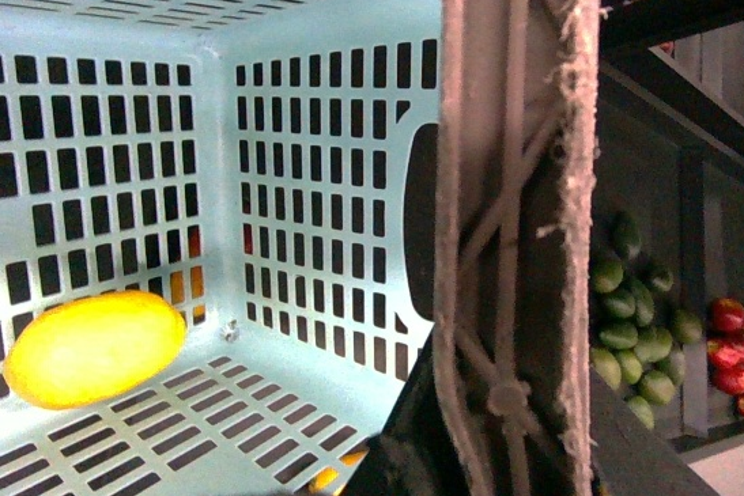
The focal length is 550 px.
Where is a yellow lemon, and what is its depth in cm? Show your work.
Position in the image: (94, 348)
Edges: (80, 300), (109, 399)
Apparent size = √((109 − 80)² + (399 − 300)²) = 103 px
Actual size ≈ 5.4 cm
Distance = focal length × actual size ÷ apparent size = 550 × 5.4 ÷ 103 = 28.8 cm
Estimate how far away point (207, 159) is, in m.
0.35
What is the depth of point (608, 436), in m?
0.08
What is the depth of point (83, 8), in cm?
26.1
